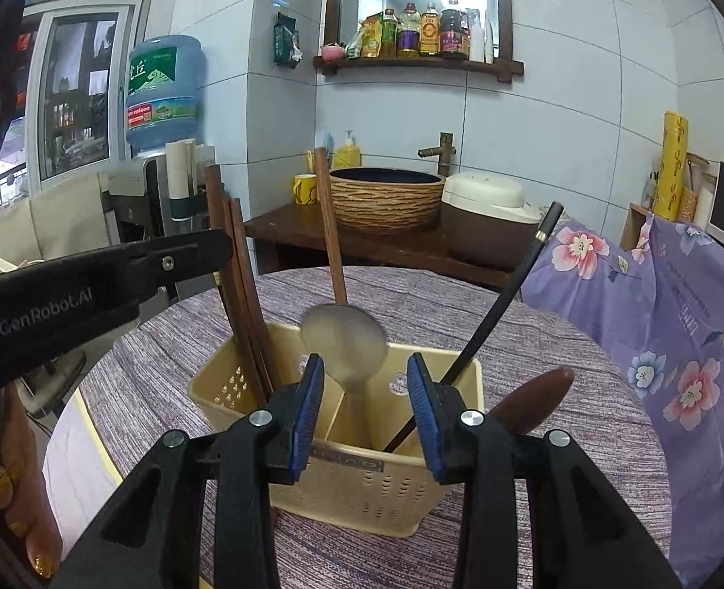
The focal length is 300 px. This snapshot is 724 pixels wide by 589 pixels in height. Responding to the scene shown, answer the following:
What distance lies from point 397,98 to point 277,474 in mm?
1144

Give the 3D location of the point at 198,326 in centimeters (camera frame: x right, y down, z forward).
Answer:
(-25.1, 5.1, 40.8)

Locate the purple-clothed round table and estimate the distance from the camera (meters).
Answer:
(534, 342), 0.393 meters

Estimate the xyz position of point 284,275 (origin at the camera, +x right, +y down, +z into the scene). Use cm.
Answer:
(-14.8, -3.6, 55.7)

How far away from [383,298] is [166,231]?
2.328ft

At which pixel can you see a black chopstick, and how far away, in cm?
[500,303], 14.2 cm

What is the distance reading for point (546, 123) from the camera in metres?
0.75

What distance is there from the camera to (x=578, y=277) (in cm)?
51.6

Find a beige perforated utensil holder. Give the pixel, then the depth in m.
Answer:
(365, 477), 0.122 m

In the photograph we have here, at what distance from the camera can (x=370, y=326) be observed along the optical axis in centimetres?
14.8

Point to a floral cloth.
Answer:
[656,322]

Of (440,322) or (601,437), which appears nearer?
(601,437)

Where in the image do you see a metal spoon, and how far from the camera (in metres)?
(344, 342), 0.149 metres

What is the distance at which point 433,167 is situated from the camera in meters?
0.99

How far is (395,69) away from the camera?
2.810ft

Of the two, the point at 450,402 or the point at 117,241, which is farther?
the point at 117,241

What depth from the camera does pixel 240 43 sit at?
616 mm

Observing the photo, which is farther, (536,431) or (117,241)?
(117,241)

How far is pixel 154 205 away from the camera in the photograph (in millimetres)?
692

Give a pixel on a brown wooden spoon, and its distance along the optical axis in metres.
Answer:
(534, 394), 0.073 metres

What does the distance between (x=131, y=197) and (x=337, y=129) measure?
0.80 metres

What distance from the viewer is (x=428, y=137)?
3.103 feet

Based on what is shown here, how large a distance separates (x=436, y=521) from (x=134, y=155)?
1.33 m
